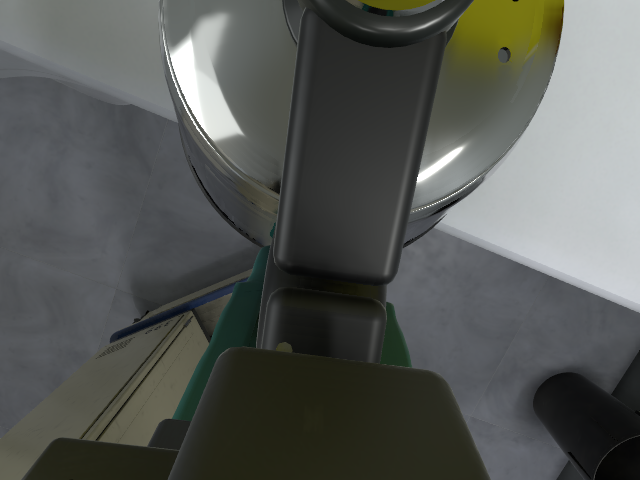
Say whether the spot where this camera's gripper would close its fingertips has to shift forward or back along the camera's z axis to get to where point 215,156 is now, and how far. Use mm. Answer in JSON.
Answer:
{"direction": "back", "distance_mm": 79}

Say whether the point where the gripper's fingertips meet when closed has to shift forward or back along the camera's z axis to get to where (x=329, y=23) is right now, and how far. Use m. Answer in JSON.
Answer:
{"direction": "back", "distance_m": 0.113}

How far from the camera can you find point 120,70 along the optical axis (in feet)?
0.894

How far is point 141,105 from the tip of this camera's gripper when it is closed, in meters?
0.220

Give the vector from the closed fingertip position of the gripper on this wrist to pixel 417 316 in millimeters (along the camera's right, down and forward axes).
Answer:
(305, 224, 973)

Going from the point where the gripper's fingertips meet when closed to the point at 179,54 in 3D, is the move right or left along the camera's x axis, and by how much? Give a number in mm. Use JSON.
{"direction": "left", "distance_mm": 27}

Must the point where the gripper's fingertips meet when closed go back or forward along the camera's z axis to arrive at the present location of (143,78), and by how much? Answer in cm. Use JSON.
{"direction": "forward", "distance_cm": 10.6}

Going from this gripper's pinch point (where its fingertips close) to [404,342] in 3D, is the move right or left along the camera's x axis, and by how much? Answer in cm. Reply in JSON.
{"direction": "right", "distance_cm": 2.8}

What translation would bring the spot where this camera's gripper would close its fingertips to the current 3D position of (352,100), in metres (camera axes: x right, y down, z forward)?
(0.008, -0.035, -0.109)

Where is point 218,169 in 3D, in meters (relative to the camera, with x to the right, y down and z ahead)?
(-0.025, -0.018, 0.092)

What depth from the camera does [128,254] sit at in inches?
42.67

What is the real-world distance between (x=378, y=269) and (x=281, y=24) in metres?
0.051

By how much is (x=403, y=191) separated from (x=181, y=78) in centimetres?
5.4

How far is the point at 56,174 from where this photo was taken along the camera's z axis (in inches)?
40.59

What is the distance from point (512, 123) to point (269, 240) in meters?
0.101

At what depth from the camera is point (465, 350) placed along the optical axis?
3.836ft

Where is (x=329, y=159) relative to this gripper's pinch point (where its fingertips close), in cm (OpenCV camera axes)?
(0.4, -2.6, -10.7)

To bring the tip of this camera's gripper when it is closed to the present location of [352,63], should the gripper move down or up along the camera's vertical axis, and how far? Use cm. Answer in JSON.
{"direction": "up", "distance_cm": 4.0}

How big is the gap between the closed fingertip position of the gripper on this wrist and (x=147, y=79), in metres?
0.211

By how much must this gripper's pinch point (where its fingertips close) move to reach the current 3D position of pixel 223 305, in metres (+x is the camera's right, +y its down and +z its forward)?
(-0.247, 0.157, 0.785)
